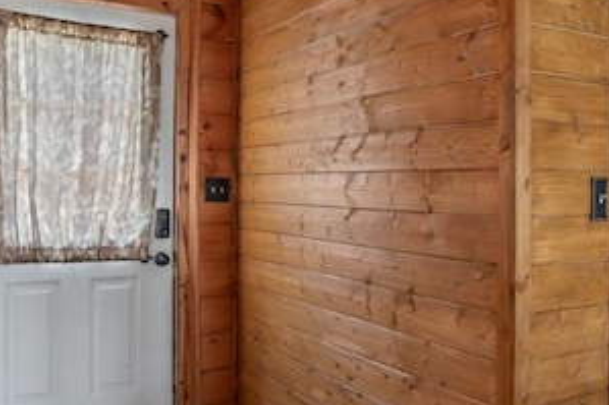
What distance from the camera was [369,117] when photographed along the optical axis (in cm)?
229

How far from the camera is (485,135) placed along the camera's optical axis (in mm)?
1799

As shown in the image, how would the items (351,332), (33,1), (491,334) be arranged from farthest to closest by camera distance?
(33,1), (351,332), (491,334)

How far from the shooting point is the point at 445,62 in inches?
76.7

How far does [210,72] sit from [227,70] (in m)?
0.09

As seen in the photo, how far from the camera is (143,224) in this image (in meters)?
3.23

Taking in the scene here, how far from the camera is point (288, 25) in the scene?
2832 mm

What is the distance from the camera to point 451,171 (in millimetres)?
1930

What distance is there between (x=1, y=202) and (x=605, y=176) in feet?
8.20

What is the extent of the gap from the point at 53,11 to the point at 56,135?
588mm

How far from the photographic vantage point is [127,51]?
10.4 ft

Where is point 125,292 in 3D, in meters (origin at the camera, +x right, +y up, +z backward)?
(-0.89, -0.45, -3.22)

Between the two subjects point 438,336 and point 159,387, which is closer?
point 438,336

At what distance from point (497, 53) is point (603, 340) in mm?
934

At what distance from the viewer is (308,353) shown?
2679mm

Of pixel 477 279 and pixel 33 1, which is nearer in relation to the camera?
pixel 477 279

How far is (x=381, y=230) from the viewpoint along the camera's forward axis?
2250 millimetres

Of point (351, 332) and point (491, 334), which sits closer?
point (491, 334)

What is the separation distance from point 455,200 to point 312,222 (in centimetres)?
84

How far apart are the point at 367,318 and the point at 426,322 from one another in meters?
0.32

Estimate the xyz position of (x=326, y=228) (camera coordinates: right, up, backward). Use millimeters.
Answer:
(93, -104, -2549)

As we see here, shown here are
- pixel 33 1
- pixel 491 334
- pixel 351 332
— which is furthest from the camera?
pixel 33 1

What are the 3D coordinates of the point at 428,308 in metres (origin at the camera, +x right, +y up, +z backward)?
(0.40, -0.34, -2.04)
